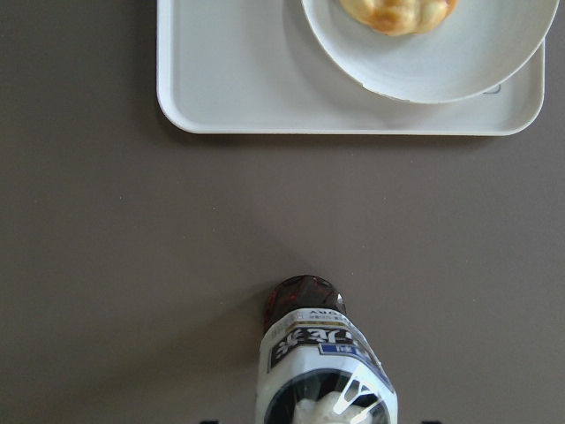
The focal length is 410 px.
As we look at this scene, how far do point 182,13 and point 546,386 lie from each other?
1.424ft

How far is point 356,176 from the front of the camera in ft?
1.11

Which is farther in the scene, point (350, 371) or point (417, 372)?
point (417, 372)

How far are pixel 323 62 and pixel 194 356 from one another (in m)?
0.27

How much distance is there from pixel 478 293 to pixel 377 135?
15.6 centimetres

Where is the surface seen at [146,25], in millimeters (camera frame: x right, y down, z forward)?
(-112, -152, 334)

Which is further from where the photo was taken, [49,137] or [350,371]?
[49,137]

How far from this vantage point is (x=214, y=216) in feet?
1.11

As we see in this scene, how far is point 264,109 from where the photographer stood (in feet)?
1.10

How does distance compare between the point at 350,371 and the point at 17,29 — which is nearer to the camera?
the point at 350,371

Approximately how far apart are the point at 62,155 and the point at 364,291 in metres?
0.27

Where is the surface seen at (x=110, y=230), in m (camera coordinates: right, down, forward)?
(-0.143, 0.016, 0.339)

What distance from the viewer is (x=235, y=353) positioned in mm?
341

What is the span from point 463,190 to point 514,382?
16.8 cm

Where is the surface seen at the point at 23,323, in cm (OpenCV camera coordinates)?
(-21.7, 9.4, 34.0)

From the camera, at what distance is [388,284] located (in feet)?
1.12

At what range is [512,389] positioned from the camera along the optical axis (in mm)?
343

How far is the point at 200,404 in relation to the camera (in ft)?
1.12

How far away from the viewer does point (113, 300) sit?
13.38 inches

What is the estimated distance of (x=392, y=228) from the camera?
33.9cm

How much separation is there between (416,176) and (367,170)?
4.0 cm
